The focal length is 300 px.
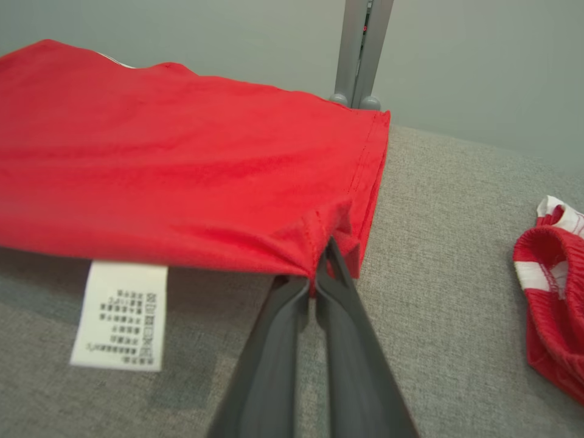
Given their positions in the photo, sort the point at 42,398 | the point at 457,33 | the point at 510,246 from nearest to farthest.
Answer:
the point at 42,398 < the point at 510,246 < the point at 457,33

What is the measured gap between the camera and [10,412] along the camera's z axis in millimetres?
119

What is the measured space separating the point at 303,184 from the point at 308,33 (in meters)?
0.431

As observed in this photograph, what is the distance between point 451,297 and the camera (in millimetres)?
160

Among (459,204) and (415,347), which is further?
(459,204)

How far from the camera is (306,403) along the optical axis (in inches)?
4.87

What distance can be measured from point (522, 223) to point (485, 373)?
0.385 feet

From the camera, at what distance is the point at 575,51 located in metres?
0.401

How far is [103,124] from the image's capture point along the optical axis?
0.720 feet

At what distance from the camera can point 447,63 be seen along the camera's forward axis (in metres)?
0.474

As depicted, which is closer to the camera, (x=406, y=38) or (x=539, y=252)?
(x=539, y=252)

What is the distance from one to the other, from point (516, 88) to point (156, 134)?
54.8 centimetres

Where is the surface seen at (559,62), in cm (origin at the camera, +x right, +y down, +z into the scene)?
(40.2, -23.6, 41.7)

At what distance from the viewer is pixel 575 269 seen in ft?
0.451

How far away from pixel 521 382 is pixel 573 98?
535mm

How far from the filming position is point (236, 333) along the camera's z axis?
0.142 metres

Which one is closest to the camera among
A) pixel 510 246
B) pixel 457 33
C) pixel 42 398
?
pixel 42 398

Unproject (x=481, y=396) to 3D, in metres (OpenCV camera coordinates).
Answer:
(0.086, 0.080, 0.130)

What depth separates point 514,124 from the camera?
0.500m

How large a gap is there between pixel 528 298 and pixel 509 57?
1.523 feet

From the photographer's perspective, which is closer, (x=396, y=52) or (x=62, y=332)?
(x=62, y=332)

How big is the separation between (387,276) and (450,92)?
18.71 inches

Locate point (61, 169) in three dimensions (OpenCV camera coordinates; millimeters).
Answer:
(-144, -31, 187)
